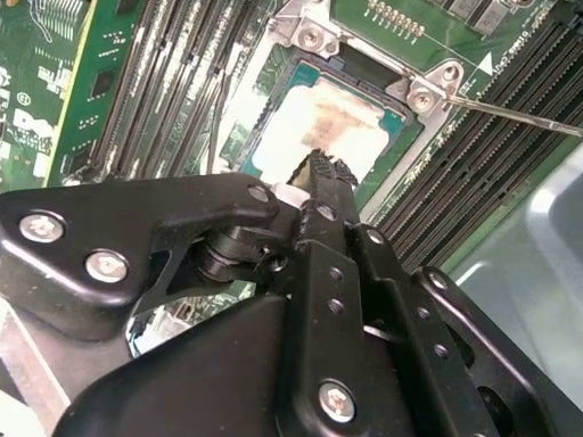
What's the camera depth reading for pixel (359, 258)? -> Approximately 11.6cm
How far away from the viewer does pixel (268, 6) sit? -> Approximately 15.1cm
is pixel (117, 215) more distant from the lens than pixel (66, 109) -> No
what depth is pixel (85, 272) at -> Approximately 6.6cm
